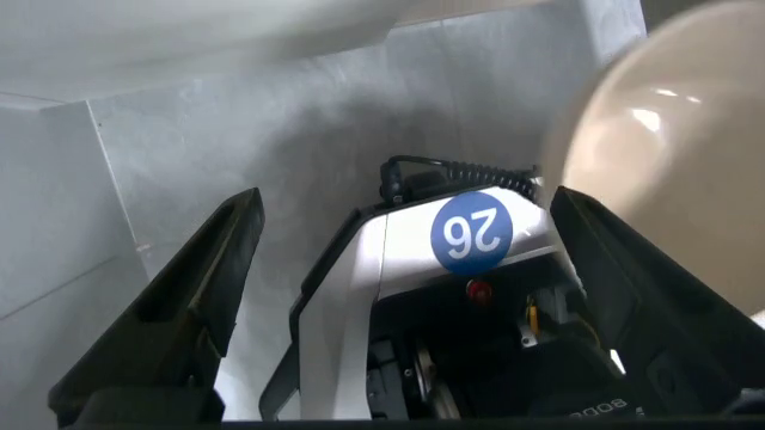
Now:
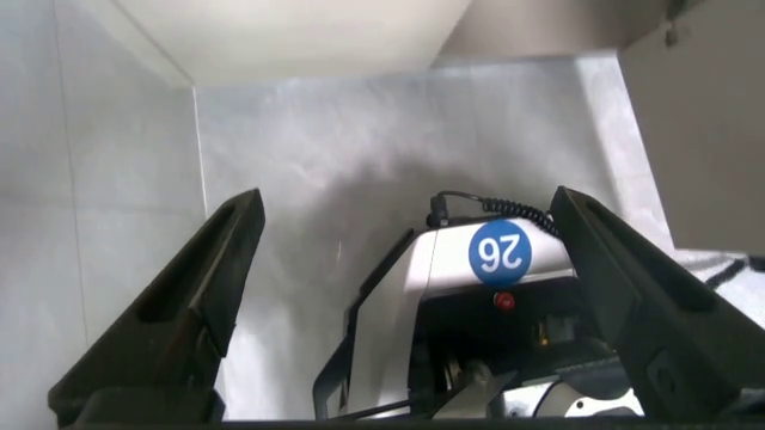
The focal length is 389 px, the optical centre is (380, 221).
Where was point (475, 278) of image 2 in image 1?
[441, 268]
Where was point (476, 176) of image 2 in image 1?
[450, 115]
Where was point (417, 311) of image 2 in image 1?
[371, 312]
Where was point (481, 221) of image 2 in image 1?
[446, 195]
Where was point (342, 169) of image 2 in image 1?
[281, 122]
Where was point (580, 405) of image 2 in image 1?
out of view
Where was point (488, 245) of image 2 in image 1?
[456, 225]
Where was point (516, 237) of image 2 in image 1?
[493, 211]
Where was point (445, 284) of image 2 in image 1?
[403, 278]
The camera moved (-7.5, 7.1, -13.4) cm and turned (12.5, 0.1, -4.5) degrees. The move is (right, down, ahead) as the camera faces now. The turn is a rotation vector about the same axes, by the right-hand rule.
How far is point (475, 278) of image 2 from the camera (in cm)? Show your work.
In image 1: (441, 268)
Lens distortion: small
Corrected for the turn = (441, 268) rotated by (-12.5, -0.1, 4.5) degrees = (436, 363)
Disparity in y = 363 - 278 = 85 px
Pixels from centre = 363 - 221 = 142 px
Depth = (focal length × move down - pixels from centre × move ahead) / disparity = (389 × 7.1 - 142 × (-13.4)) / 85 = (2761.9 - (-1902.8)) / 85 = 4664.7 / 85 = 54.9 cm
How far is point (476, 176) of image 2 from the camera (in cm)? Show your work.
In image 1: (450, 115)
Lens distortion: small
Corrected for the turn = (450, 115) rotated by (-12.5, -0.1, 4.5) degrees = (452, 208)
Disparity in y = 208 - 176 = 32 px
Pixels from centre = 208 - 221 = -13 px
Depth = (focal length × move down - pixels from centre × move ahead) / disparity = (389 × 7.1 - (-13) × (-13.4)) / 32 = (2761.9 - 174.2) / 32 = 2587.7 / 32 = 80.9 cm
